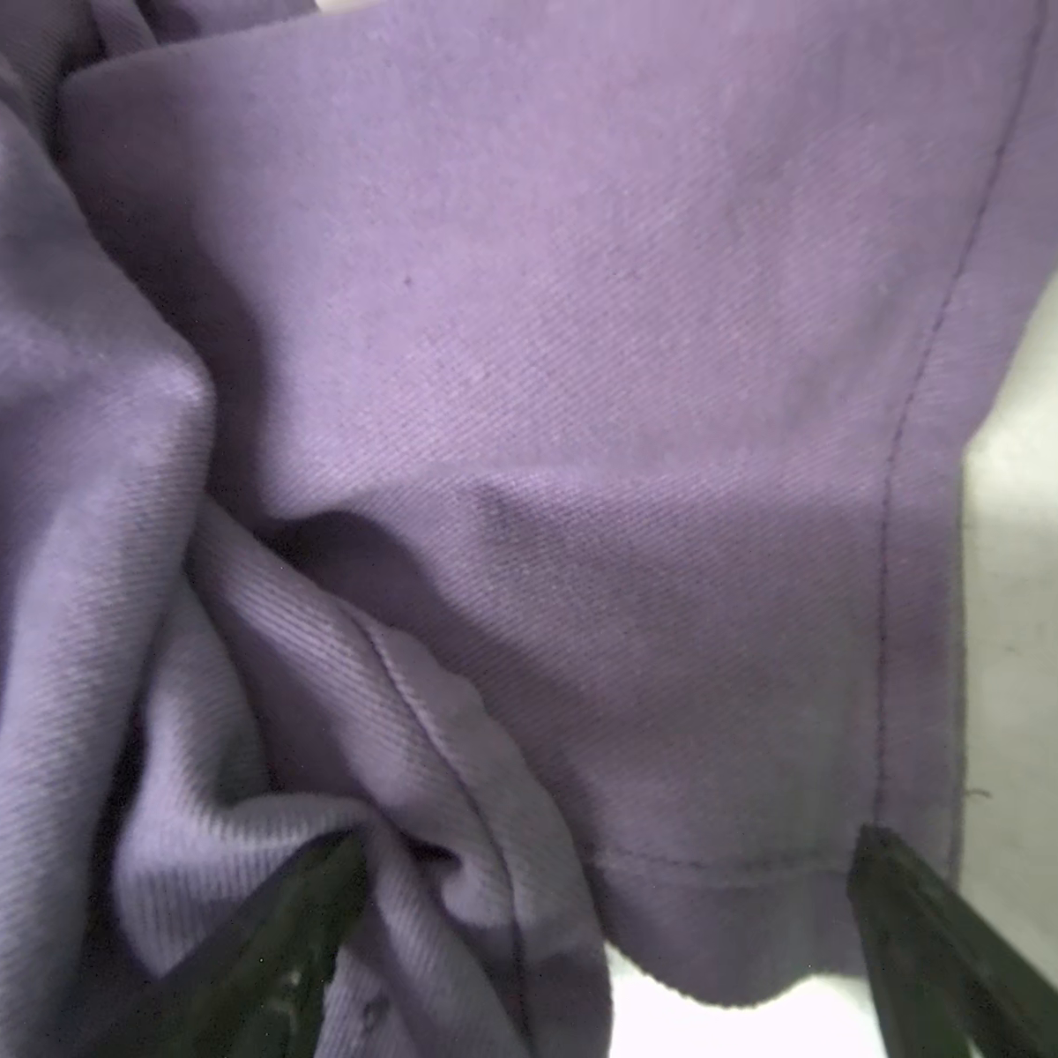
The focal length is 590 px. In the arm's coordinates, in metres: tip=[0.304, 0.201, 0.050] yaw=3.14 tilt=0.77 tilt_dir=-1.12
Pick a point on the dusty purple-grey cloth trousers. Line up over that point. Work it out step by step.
Dusty purple-grey cloth trousers: at (379, 391)
Going straight down, the gripper lands at: (622, 847)
Offset right in the image ≈ -0.030 m
Offset up in the image ≈ 0.070 m
Image right, in the arm's axes = (cos(yaw), sin(yaw)) = (cos(3.14), sin(3.14)) = (-1.000, 0.002)
Image up, in the arm's axes = (-sin(yaw), cos(yaw)) = (-0.002, -1.000)
Move = offset right × image right + offset up × image up = -0.030 × (-1.000, 0.002) + 0.070 × (-0.002, -1.000) = (0.030, -0.070) m
Goal = tip + move = (0.304, 0.201) + (0.030, -0.070) = (0.334, 0.131) m
Length of the move = √(0.030² + (-0.070)²) = 0.076 m
Lined up before the move (within 0.02 m)? 0.076 ≥ 0.02, so no
